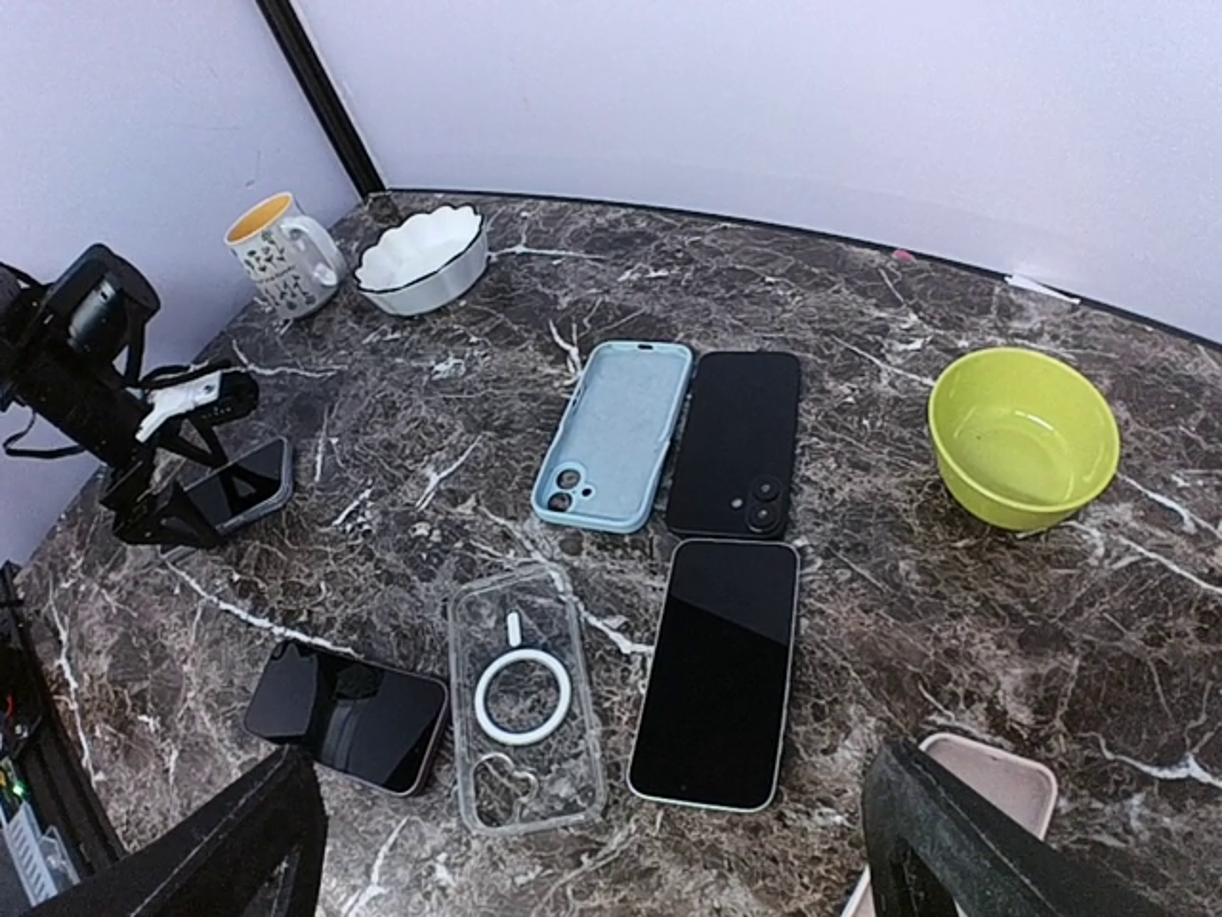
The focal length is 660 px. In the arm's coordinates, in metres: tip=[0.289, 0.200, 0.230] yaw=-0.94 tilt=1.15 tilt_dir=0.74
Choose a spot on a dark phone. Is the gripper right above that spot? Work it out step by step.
Dark phone: at (711, 730)
Where the gripper would land: (710, 868)
Gap right in the picture ≈ 0.005 m
Gap up in the picture ≈ 0.067 m
Picture right, in the arm's axes = (cos(yaw), sin(yaw)) = (cos(-0.94), sin(-0.94)) = (0.590, -0.808)
Picture up, in the arm's axes = (-sin(yaw), cos(yaw)) = (0.808, 0.590)
Move = gap right × picture right + gap up × picture up = 0.005 × (0.590, -0.808) + 0.067 × (0.808, 0.590) = (0.057, 0.035) m
New position = tip + move = (0.289, 0.200) + (0.057, 0.035) = (0.346, 0.235) m
Distance to move = √(0.057² + 0.035²) = 0.067 m
Lined up (within 0.02 m)? 0.067 ≥ 0.02, so no
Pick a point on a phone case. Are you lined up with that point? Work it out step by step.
Phone case: at (600, 472)
Where the gripper would land: (710, 868)
Gap right in the picture ≈ -0.049 m
Gap up in the picture ≈ 0.239 m
Picture right, in the arm's axes = (cos(yaw), sin(yaw)) = (cos(-0.94), sin(-0.94)) = (0.590, -0.808)
Picture up, in the arm's axes = (-sin(yaw), cos(yaw)) = (0.808, 0.590)
Move = gap right × picture right + gap up × picture up = -0.049 × (0.590, -0.808) + 0.239 × (0.808, 0.590) = (0.164, 0.181) m
New position = tip + move = (0.289, 0.200) + (0.164, 0.181) = (0.453, 0.381) m
Distance to move = √(0.164² + 0.181²) = 0.244 m
Lined up (within 0.02 m)? 0.244 ≥ 0.02, so no
